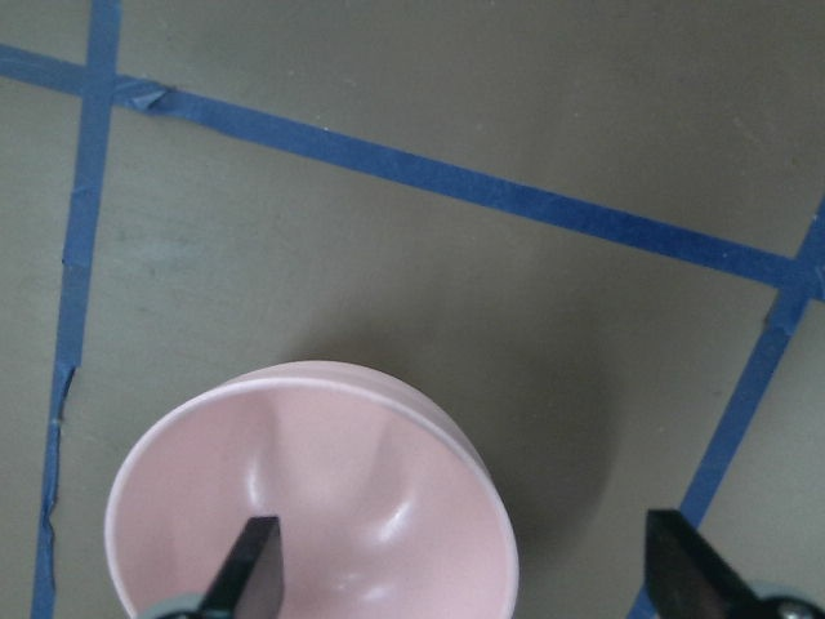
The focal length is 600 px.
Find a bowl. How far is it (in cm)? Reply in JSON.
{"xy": [324, 516], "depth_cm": 22.7}
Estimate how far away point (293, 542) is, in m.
0.227
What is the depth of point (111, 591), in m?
0.249
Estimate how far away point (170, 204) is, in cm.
20.0
